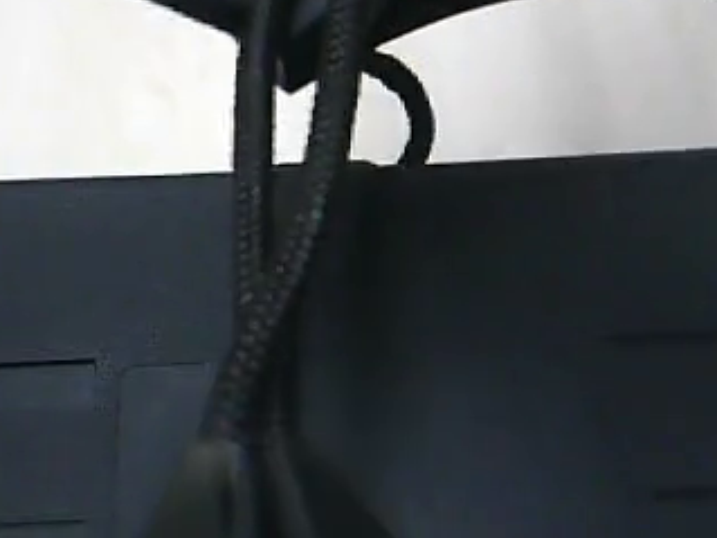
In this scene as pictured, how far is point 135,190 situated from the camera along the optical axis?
26.8 centimetres

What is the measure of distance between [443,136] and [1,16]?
184 millimetres

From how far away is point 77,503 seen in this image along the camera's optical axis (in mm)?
211

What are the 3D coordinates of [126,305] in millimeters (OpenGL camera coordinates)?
(-52, -8, -244)

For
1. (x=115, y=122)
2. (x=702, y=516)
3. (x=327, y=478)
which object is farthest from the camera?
(x=115, y=122)

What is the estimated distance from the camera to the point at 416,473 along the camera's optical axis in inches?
8.59

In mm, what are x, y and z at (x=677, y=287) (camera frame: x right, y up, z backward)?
(69, -4, -249)

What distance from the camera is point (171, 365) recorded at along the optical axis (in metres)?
0.23

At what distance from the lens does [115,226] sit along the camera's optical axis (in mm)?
260

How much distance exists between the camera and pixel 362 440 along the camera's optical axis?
0.731 feet

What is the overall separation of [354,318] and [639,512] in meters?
0.07

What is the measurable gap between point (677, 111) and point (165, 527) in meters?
0.33

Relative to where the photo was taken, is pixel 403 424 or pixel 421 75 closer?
pixel 403 424

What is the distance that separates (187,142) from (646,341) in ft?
0.63

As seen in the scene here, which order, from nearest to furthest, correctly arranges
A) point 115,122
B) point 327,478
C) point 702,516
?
point 327,478 < point 702,516 < point 115,122

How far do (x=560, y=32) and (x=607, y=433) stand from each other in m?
0.23

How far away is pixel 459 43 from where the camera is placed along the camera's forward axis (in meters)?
0.41

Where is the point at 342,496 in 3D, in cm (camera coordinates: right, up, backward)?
(-0.1, -2.1, -10.1)

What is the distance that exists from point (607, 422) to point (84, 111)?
236mm

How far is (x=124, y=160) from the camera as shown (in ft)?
1.22

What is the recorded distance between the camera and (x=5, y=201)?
10.41 inches

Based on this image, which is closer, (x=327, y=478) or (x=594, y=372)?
(x=327, y=478)

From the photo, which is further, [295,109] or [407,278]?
[295,109]
